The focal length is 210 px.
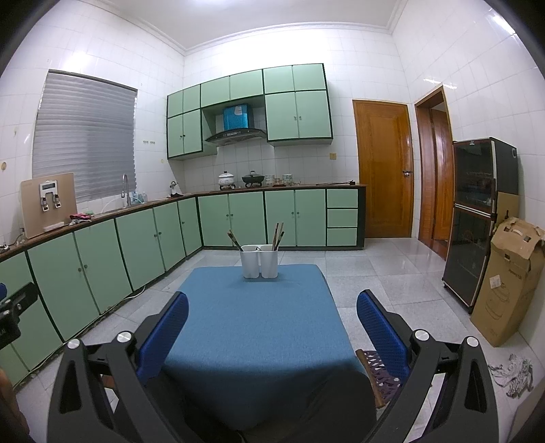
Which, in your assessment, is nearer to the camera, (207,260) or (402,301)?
(402,301)

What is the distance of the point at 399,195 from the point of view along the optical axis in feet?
8.584

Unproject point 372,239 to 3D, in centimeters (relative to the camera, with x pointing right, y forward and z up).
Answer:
(144.3, 279.2, -10.0)

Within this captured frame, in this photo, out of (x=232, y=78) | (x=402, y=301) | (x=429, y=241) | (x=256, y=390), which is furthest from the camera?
(x=429, y=241)

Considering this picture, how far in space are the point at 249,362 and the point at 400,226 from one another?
120.79 inches

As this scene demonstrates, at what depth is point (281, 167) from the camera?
2868mm

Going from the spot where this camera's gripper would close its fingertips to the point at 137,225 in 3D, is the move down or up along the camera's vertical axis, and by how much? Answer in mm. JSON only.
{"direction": "up", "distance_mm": 96}

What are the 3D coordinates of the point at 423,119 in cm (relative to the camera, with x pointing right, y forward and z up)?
(215.5, 208.5, 161.9)

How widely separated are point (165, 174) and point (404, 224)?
3.631m

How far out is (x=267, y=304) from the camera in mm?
666

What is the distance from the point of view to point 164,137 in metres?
2.589

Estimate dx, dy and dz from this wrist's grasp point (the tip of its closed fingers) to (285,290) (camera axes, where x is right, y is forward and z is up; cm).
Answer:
(4.4, 61.1, -17.5)

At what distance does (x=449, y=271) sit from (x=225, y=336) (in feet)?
5.660

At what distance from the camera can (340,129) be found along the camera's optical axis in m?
2.558

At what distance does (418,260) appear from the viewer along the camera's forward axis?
6.364 ft

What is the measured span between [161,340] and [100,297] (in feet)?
5.790

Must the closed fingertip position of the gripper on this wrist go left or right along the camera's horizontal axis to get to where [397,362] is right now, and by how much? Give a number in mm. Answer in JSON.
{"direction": "right", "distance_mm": 53}

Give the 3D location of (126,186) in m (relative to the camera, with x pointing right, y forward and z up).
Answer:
(-1.672, 1.930, 0.517)

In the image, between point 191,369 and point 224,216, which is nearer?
point 191,369

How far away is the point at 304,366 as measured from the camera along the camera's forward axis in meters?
0.403

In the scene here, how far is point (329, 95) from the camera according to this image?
244.3 cm

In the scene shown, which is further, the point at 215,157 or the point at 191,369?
the point at 215,157

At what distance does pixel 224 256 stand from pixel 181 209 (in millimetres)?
788

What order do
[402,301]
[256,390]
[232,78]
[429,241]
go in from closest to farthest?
[256,390] < [402,301] < [232,78] < [429,241]

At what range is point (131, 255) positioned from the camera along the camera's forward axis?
61.24 inches

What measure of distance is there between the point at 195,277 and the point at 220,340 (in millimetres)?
441

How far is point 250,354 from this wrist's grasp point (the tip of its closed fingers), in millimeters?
414
